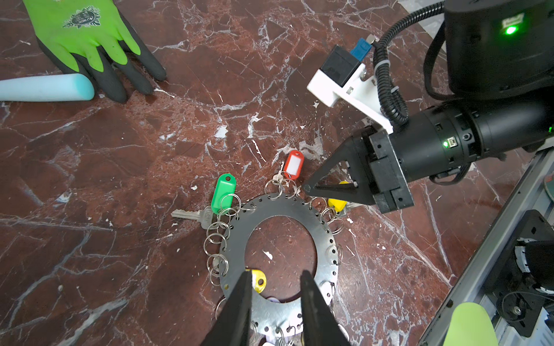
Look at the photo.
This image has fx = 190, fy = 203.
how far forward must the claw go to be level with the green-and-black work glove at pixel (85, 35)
22.8 cm

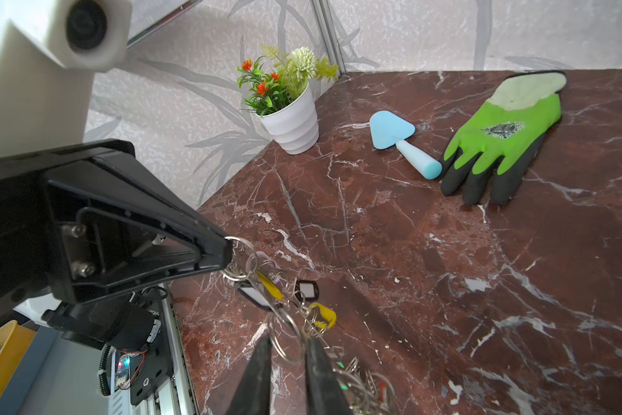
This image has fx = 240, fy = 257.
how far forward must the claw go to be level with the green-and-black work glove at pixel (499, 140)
26.8 cm

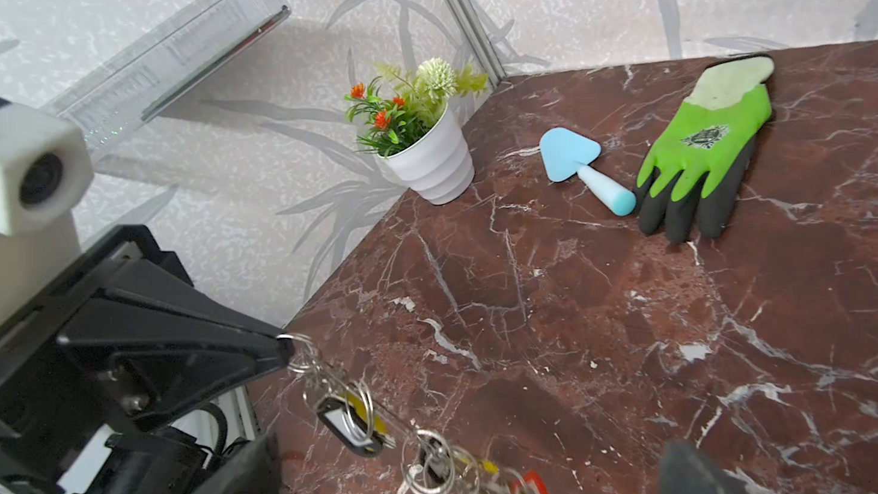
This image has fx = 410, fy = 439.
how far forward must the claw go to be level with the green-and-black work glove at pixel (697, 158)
32.7 cm

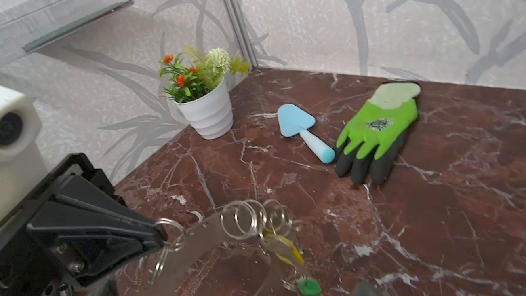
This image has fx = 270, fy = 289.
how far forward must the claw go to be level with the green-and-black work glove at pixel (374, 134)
34.7 cm

